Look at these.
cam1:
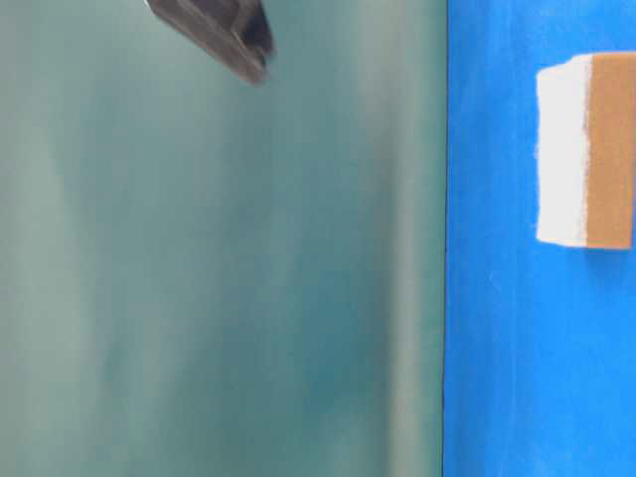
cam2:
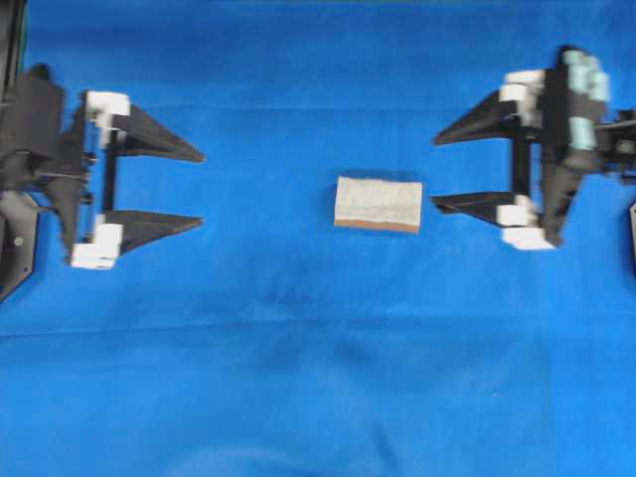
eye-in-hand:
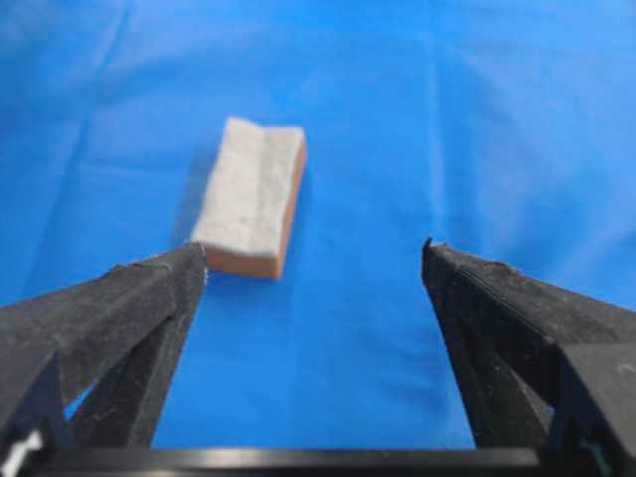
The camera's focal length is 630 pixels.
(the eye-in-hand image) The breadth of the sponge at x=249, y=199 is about six centimetres.
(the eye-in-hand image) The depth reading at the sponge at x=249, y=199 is thirty-eight centimetres.
